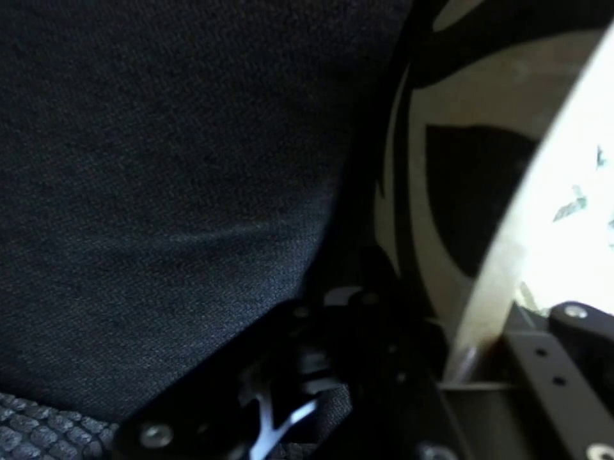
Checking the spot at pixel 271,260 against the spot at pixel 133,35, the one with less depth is the spot at pixel 133,35.
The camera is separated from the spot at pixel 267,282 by 11.0 inches.
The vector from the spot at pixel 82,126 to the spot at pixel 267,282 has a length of 5.0 inches.
